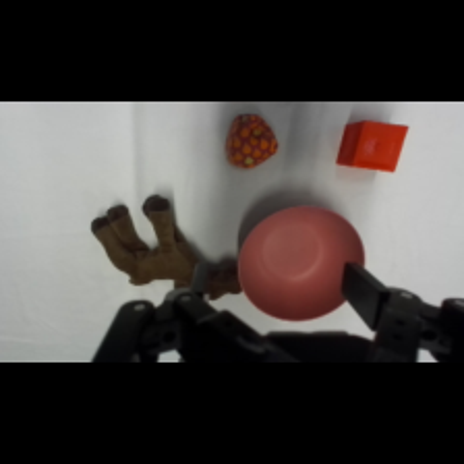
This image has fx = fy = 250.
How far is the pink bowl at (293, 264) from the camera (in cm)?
37.7
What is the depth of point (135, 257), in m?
0.377
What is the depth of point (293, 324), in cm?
45.4
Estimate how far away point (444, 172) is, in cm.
37.4
